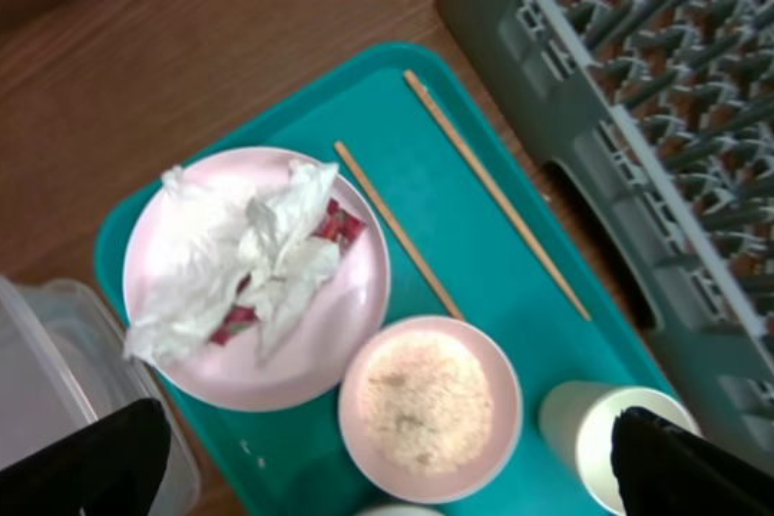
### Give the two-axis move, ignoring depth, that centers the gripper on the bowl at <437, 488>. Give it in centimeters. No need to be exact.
right: 3 / down: 21

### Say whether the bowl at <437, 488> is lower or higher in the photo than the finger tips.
lower

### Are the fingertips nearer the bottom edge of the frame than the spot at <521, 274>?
yes

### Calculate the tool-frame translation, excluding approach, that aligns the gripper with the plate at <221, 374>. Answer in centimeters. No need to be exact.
left: 12 / down: 15

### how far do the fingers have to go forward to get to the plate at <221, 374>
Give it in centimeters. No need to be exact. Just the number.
19

